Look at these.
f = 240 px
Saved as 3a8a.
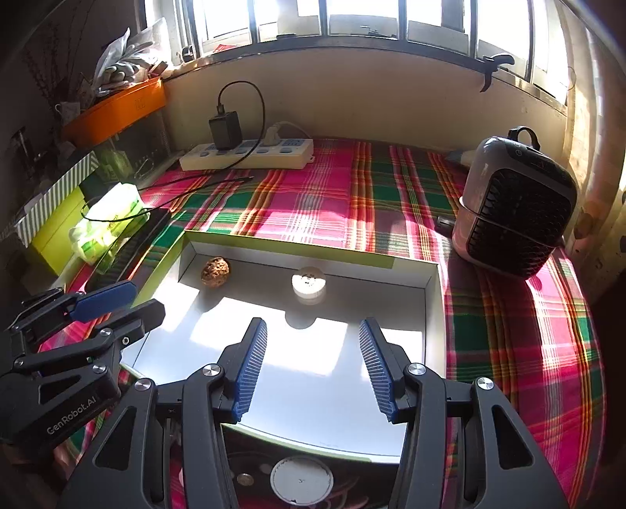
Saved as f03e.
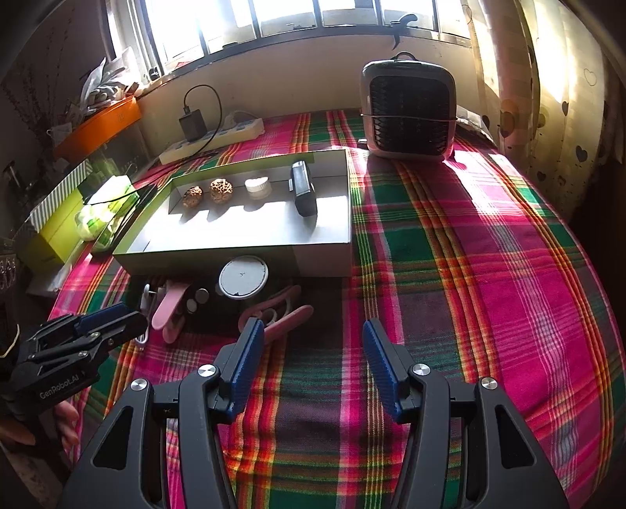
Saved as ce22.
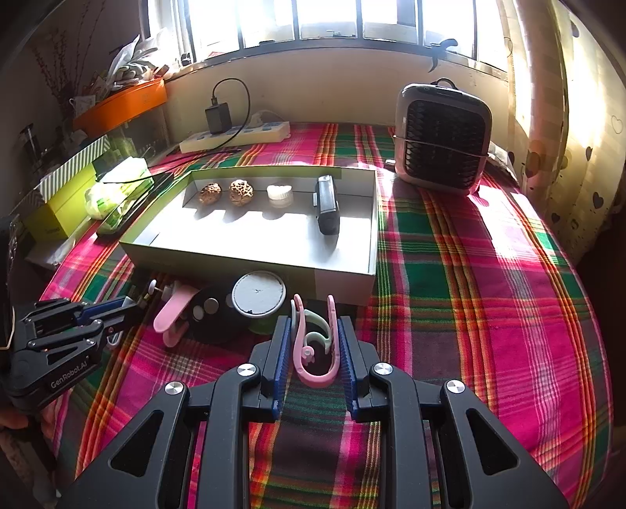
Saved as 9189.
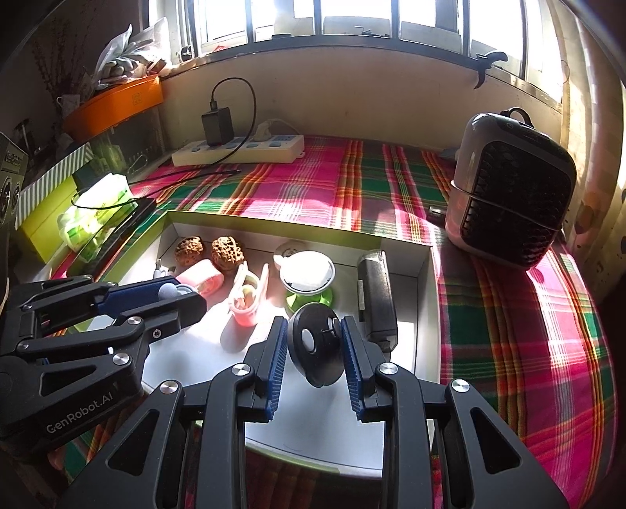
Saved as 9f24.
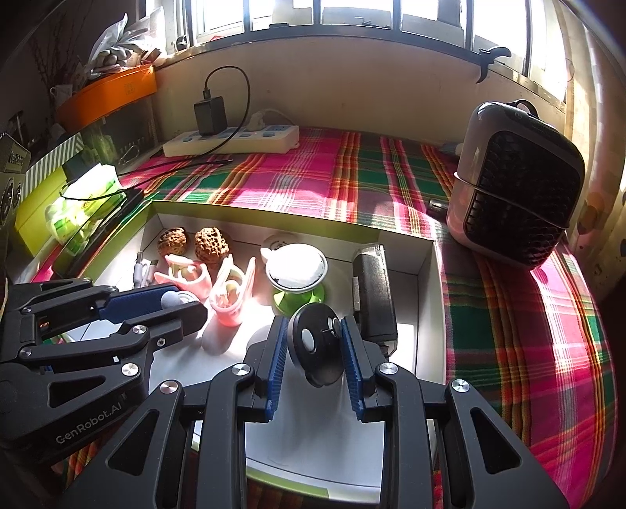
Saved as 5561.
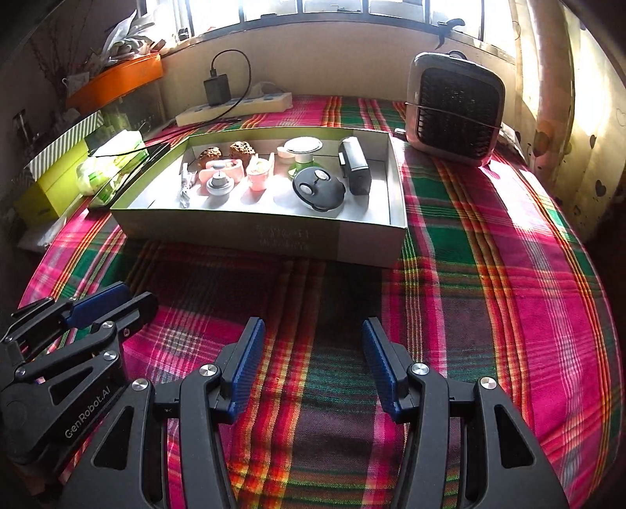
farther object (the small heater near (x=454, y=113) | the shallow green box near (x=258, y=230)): the small heater
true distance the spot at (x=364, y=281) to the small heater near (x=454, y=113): 22.1 centimeters
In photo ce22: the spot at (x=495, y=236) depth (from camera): 20.9 centimeters
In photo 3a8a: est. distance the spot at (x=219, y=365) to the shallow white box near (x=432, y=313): 15.6 centimeters
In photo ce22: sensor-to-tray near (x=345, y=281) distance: 15.0 centimeters
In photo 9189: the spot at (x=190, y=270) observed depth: 16.4 centimeters
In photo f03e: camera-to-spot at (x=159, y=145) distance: 54.1 centimeters
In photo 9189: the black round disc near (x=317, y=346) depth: 10.1 centimeters
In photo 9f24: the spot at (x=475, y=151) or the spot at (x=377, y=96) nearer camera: the spot at (x=475, y=151)
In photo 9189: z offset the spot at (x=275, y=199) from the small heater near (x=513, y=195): 13.5 centimeters
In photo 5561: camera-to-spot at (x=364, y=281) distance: 14.5 centimeters
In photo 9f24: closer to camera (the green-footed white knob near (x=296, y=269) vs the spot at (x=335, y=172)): the green-footed white knob near (x=296, y=269)
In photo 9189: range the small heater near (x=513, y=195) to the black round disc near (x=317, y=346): 18.4 centimeters
